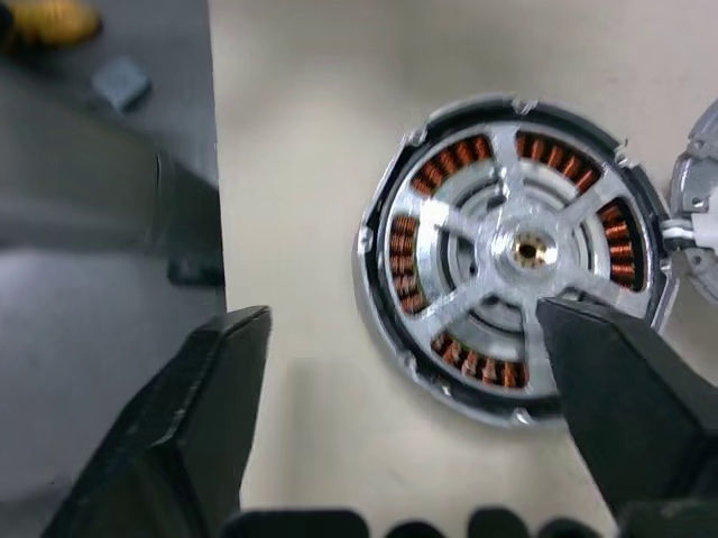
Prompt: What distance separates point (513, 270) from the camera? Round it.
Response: It's 13 centimeters away.

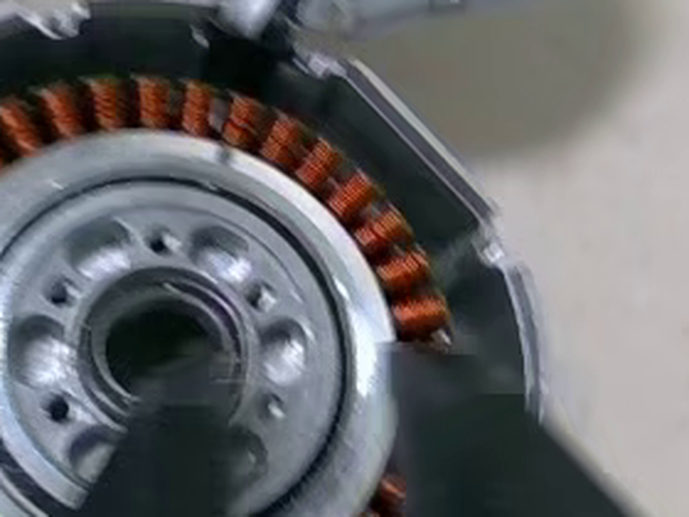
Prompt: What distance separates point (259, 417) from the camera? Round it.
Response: It's 11 centimeters away.

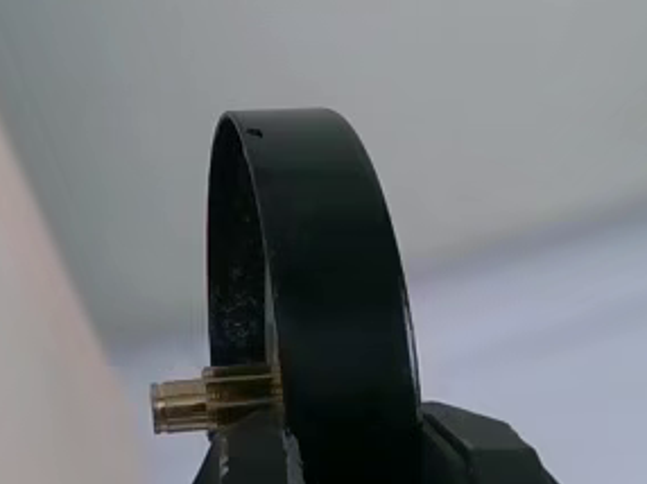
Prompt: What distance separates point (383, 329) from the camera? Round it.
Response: It's 10 centimeters away.

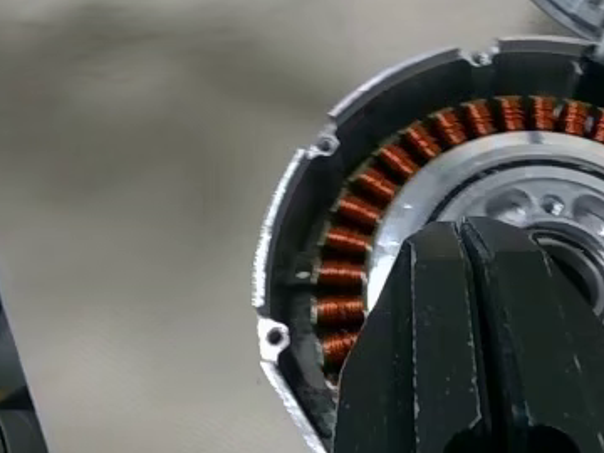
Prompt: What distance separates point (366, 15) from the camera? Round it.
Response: It's 16 centimeters away.

